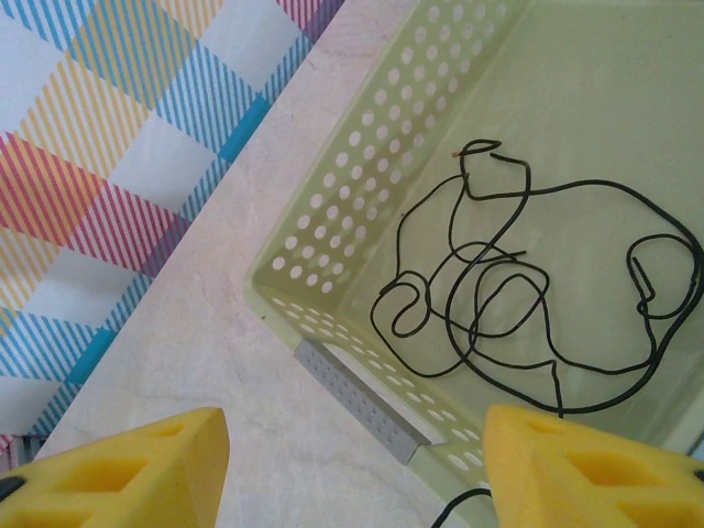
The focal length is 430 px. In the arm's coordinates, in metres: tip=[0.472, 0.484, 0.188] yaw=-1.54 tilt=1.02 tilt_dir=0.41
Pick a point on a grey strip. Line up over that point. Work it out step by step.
Grey strip: pixel (397, 435)
Where the gripper would land: (521, 454)
Error right in the image: about -0.030 m
Error up in the image: about 0.006 m
Image right, in the arm's axes = (cos(yaw), sin(yaw)) = (cos(-1.54), sin(-1.54)) = (0.031, -1.000)
Image up, in the arm's axes = (-sin(yaw), cos(yaw)) = (1.000, 0.031)
Move = error right * image right + error up * image up = -0.030 * (0.031, -1.000) + 0.006 * (1.000, 0.031) = (0.005, 0.030) m
Goal = tip + move = (0.472, 0.484) + (0.005, 0.030) = (0.477, 0.514) m
Distance to move = sqrt(0.005^2 + 0.030^2) = 0.030 m
Lined up already (within 0.02 m)? 0.030 >= 0.02, so no
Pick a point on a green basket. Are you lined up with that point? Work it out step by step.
Green basket: pixel (587, 88)
Where the gripper would land: (521, 454)
Error right in the image: about 0.078 m
Error up in the image: about 0.200 m
Image right, in the arm's axes = (cos(yaw), sin(yaw)) = (cos(-1.54), sin(-1.54)) = (0.031, -1.000)
Image up, in the arm's axes = (-sin(yaw), cos(yaw)) = (1.000, 0.031)
Move = error right * image right + error up * image up = 0.078 * (0.031, -1.000) + 0.200 * (1.000, 0.031) = (0.202, -0.072) m
Goal = tip + move = (0.472, 0.484) + (0.202, -0.072) = (0.674, 0.412) m
Distance to move = sqrt(0.202^2 + (-0.072)^2) = 0.214 m
Lined up (within 0.02 m)? 0.214 >= 0.02, so no
